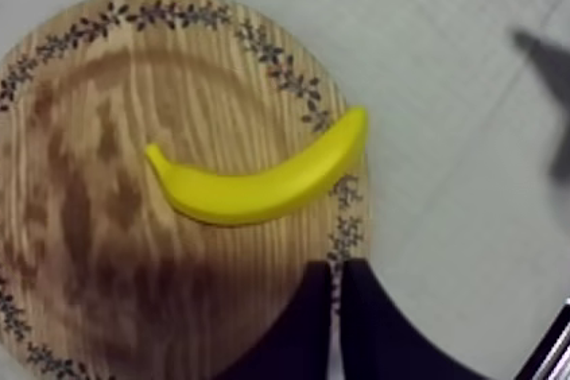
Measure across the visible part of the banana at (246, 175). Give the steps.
Actual size ≈ 13.8 cm
Edge pixels: (163, 191), (361, 155)
Size in pixels = √((361 − 163)² + (191 − 155)²) = 201 px
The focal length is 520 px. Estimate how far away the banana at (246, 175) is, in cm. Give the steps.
Distance = focal length × actual size / size in pixels = 520 × 13.8 / 201 = 35.7 cm
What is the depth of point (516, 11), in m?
0.418
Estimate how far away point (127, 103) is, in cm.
36.3
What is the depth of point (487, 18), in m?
0.414
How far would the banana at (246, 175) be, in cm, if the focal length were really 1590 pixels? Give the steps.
Distance = focal length × actual size / size in pixels = 1590 × 13.8 / 201 = 109.2 cm
